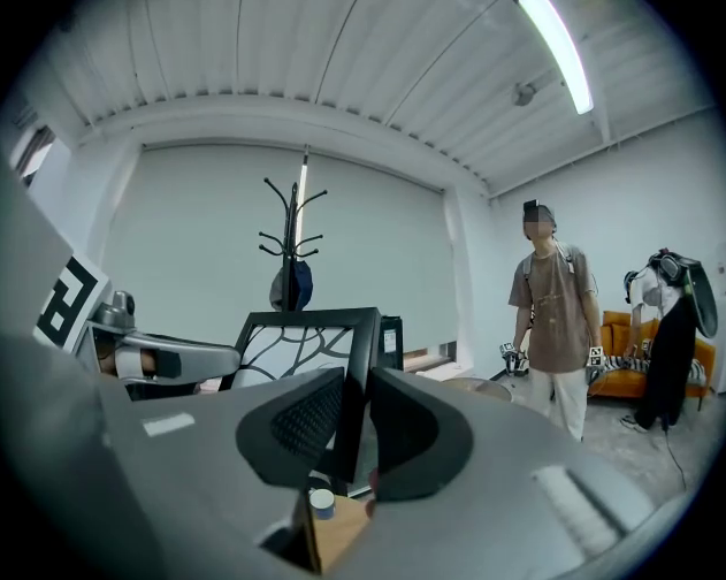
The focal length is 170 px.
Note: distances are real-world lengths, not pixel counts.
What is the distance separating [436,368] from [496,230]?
1.994 metres

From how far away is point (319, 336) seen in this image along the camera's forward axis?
129 mm

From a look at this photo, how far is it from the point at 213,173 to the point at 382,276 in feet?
5.317

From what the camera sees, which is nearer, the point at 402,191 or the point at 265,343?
the point at 265,343

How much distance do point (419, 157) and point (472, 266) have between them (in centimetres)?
125.1

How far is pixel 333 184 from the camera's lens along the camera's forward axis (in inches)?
51.84

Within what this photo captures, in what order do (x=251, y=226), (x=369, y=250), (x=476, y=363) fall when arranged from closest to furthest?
(x=251, y=226) < (x=369, y=250) < (x=476, y=363)

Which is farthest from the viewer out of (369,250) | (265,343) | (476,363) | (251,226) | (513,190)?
(513,190)

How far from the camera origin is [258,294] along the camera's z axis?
1054mm

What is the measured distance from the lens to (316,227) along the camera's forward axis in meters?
1.235

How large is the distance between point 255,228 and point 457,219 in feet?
6.456

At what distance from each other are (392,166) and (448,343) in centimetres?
199.6

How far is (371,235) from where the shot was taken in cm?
140.6

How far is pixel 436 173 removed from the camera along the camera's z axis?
1630 mm

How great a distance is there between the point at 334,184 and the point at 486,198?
217.1 cm

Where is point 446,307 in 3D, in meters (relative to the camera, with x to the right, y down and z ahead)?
(0.860, 0.187, 1.680)

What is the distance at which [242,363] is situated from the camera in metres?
0.135

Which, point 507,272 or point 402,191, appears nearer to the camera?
point 402,191

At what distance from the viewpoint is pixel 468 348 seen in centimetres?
159.0

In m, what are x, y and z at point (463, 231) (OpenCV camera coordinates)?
(1.088, -0.623, 1.676)

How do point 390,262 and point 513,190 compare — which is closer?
point 390,262

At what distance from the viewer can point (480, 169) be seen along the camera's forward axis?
5.648 ft

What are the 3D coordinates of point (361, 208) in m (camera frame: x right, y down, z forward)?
(-0.009, -0.694, 1.397)
